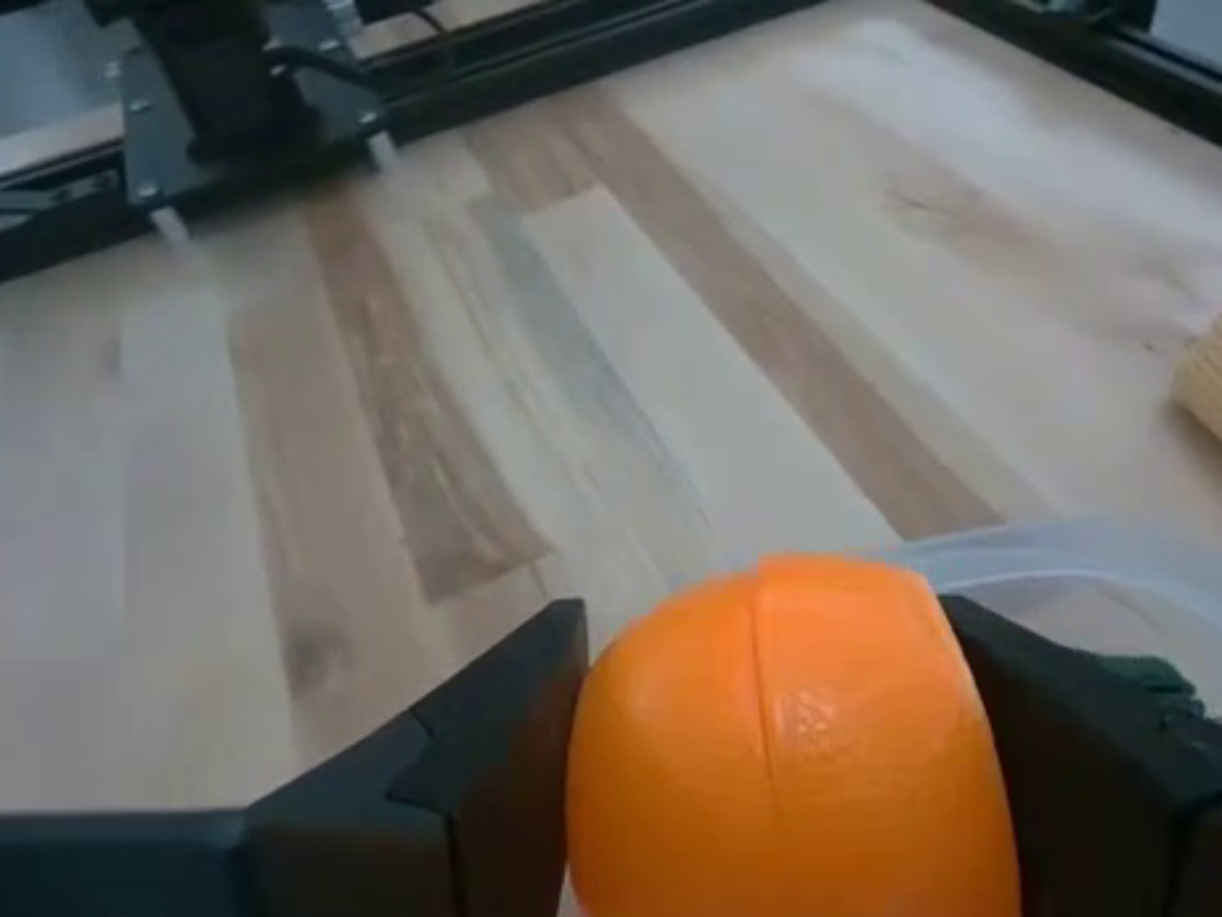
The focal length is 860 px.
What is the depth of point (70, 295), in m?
0.396
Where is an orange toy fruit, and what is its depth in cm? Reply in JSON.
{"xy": [788, 809], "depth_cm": 7.4}
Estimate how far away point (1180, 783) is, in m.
0.061
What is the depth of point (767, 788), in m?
0.075
